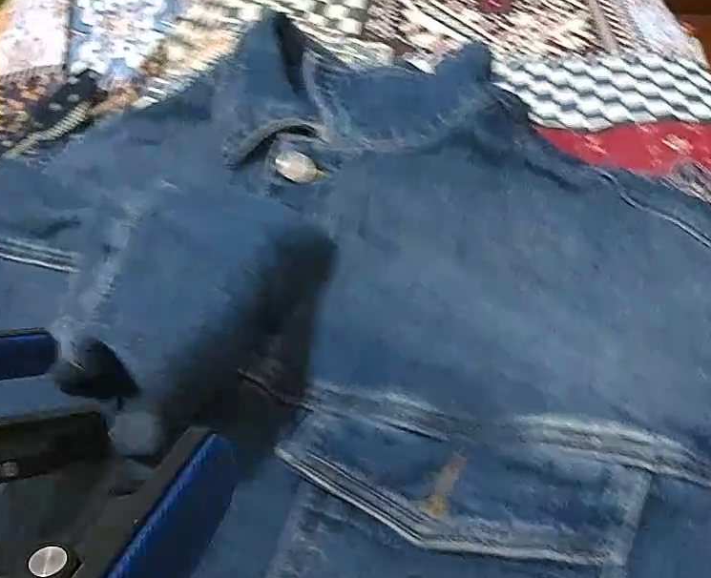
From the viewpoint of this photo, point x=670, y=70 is 0.36m away.
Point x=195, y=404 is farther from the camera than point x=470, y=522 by 0.04m.
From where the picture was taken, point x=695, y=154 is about 0.29m away.
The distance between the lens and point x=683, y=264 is 0.23m.
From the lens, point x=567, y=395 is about 0.21m away.
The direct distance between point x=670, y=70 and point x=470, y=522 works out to 0.35m.
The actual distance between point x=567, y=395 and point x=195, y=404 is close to 0.15m.
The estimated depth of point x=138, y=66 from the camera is 0.54m.
